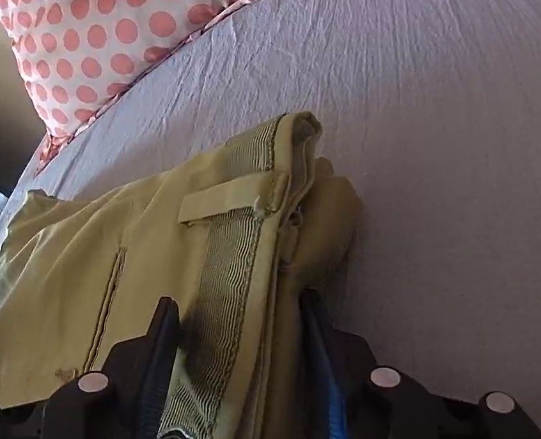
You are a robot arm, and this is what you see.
Prompt: Where along the depth axis is the point at (147, 391), counting from the camera?
Response: 7.9 centimetres

Prompt: Taking depth into account, what's the distance between the point at (219, 33) and the point at (273, 243)?
Response: 27.8 centimetres

Prompt: Depth reading at the point at (273, 243)?
Response: 10.5 centimetres

Prompt: Of the point at (209, 188) and the point at (219, 33), which has the smaller depth?
Response: the point at (209, 188)

Prompt: Estimate how far the point at (216, 266) lies from the point at (147, 391) in the physical scene.
Response: 4.6 centimetres

Prompt: Give me the direct distance from the point at (209, 188) to the point at (288, 23).
Response: 17.0 centimetres

Prompt: Of the point at (288, 23) and the point at (442, 54), which is a longer way from the camera?
Response: the point at (288, 23)

